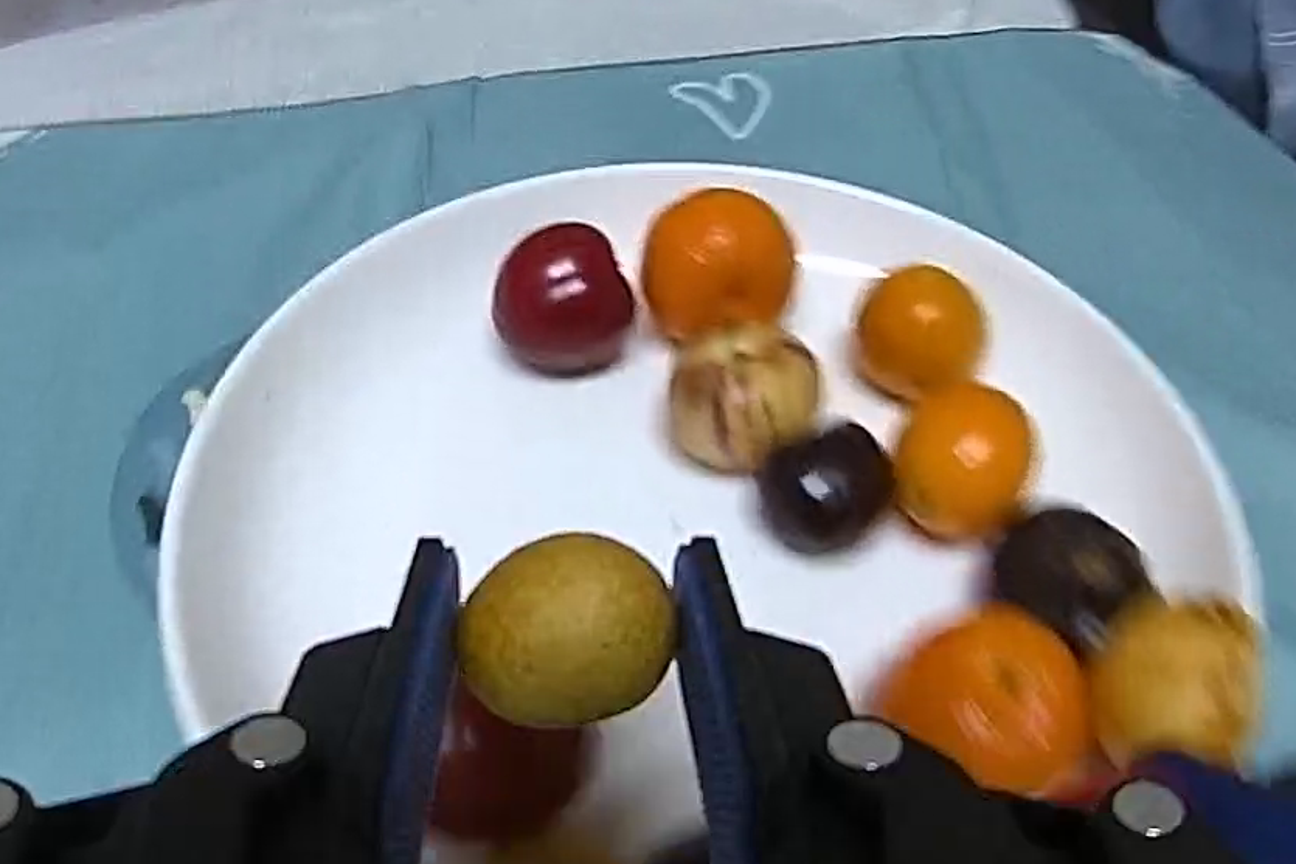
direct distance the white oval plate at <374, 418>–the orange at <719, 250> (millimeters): 102
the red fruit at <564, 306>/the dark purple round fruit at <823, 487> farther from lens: red fruit
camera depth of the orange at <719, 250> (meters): 0.252
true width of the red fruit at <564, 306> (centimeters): 3.7
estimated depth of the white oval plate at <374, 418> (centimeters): 24.8
